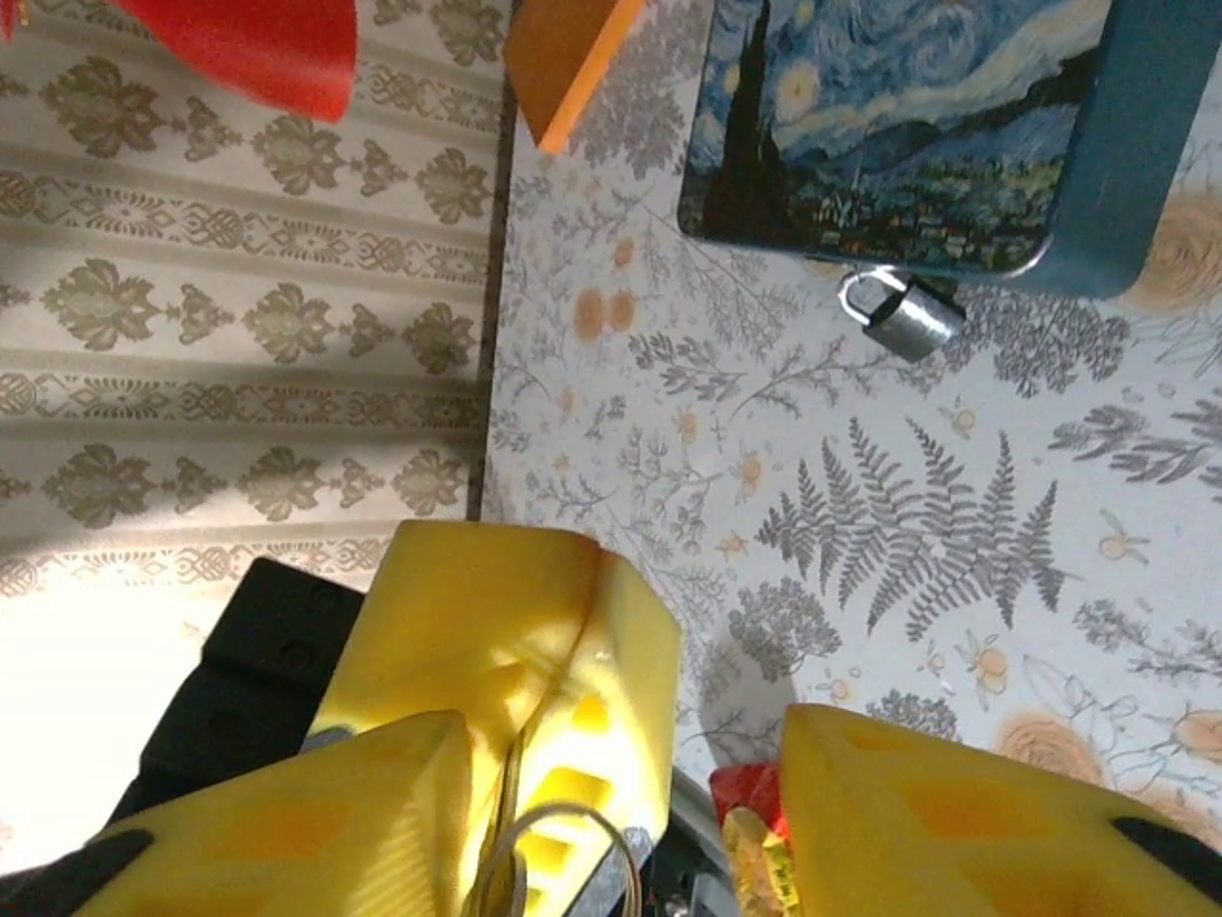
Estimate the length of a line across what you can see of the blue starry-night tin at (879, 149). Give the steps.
True size ≈ 18.4 cm
Edges: (688, 149), (1180, 149)
Size in pixels = 1180 - 688 = 492 px
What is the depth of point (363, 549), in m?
0.716
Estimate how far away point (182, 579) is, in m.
0.629
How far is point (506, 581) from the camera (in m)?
0.097
